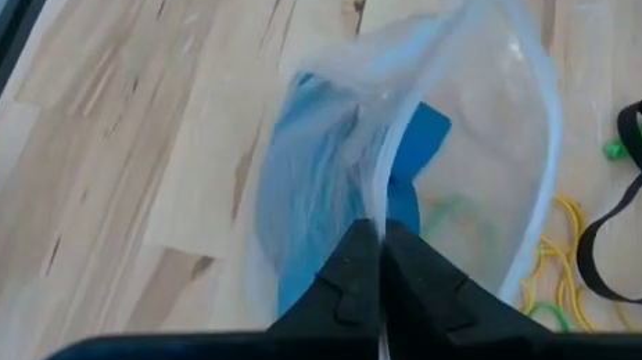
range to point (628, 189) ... 26.3 centimeters
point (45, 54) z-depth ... 26.0 centimeters
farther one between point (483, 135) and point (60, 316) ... Point (483, 135)
